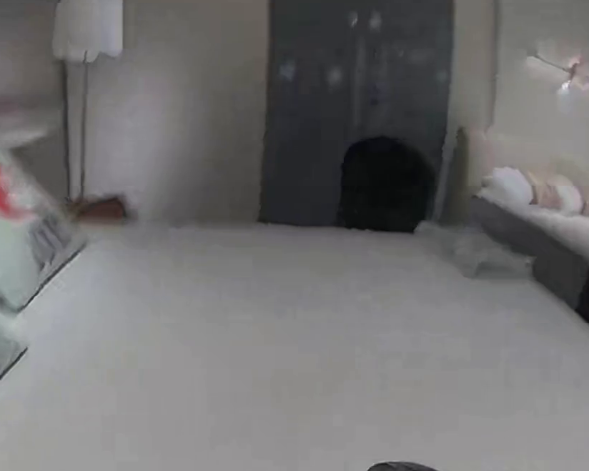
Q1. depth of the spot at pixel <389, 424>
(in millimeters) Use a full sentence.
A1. The distance between the lens and the spot at pixel <389, 424> is 574 mm.

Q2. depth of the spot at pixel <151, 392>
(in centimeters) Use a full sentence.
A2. The distance between the lens and the spot at pixel <151, 392> is 54.8 cm.

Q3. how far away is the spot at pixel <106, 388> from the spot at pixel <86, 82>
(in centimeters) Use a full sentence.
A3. A string stretched from the spot at pixel <86, 82> to the spot at pixel <106, 388> would measure 247.9 cm.

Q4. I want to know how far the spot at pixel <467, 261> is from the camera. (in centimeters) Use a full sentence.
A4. The spot at pixel <467, 261> has a depth from the camera of 122.6 cm.

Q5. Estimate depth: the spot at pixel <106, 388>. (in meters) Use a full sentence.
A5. Along the camera's viewing axis, the spot at pixel <106, 388> is 0.536 m out.

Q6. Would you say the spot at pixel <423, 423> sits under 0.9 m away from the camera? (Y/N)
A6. Y

